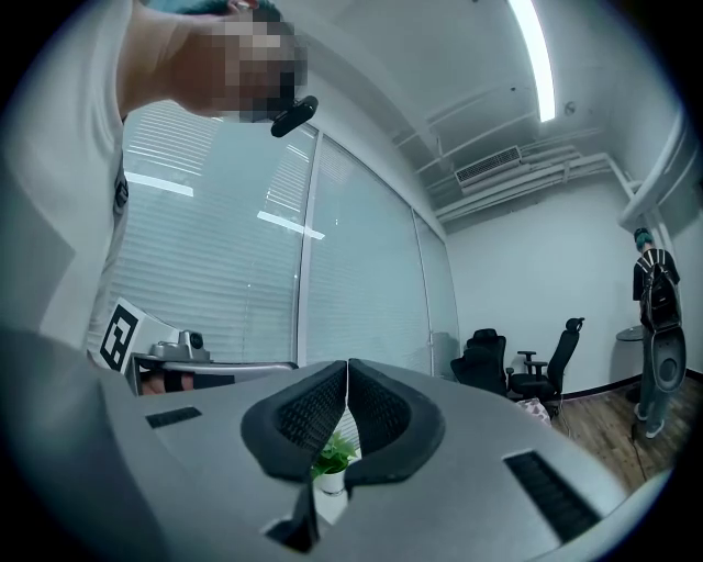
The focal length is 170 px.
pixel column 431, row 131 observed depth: 63.6 in
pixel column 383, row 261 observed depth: 39.3 in
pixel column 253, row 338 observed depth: 17.3 in
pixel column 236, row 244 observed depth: 18.2 in
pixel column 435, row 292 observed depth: 60.4 in
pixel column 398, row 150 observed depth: 75.8 in
